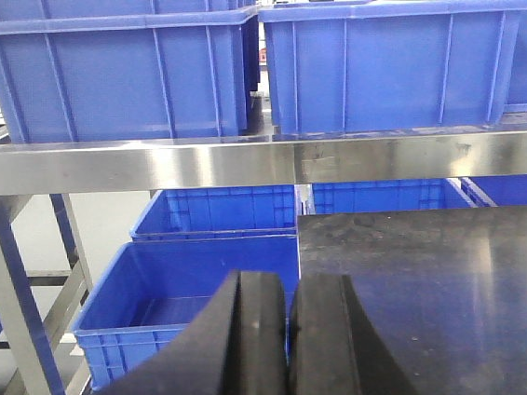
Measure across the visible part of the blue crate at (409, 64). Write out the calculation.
Physical size ≈ 32.7 cm
Edges: (268, 69), (511, 61)
Size in pixels = √((511 − 268)² + (69 − 61)²) = 243 px
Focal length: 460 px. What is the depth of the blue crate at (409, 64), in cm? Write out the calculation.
Distance = focal length × physical size / size in pixels = 460 × 32.7 / 243 = 61.9 cm
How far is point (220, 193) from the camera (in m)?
1.377
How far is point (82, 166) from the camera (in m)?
0.594
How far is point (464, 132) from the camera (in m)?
0.591
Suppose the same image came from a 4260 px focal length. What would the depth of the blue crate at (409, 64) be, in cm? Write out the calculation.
Distance = focal length × physical size / size in pixels = 4260 × 32.7 / 243 = 573.3 cm
